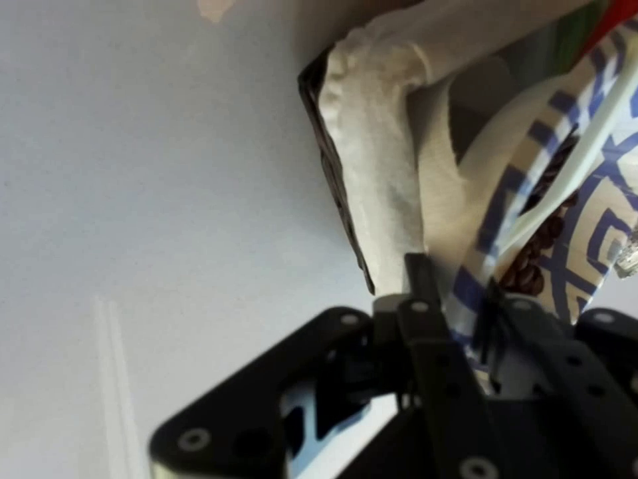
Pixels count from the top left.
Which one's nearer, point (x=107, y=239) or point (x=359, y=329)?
point (x=359, y=329)
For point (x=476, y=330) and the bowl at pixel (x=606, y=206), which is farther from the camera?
bowl at pixel (x=606, y=206)
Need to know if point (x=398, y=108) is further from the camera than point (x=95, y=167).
No
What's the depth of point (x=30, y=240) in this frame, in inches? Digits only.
8.3
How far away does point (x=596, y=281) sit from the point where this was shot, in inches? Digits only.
8.5
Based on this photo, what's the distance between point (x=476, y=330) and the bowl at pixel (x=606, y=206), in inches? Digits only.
4.8
